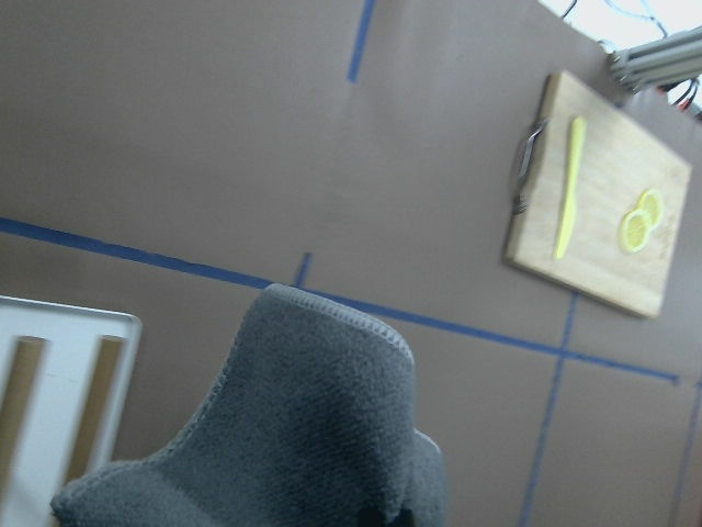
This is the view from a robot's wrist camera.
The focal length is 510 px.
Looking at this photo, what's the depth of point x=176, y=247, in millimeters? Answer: Approximately 449 millimeters.
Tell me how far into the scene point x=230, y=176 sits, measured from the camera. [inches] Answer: 18.5 inches.
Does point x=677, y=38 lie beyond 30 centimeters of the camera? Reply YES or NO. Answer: YES
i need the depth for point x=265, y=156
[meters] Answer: 0.485 meters.
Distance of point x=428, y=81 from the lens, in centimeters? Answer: I'd say 57.4 centimeters.
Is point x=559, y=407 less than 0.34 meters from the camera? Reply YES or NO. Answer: NO
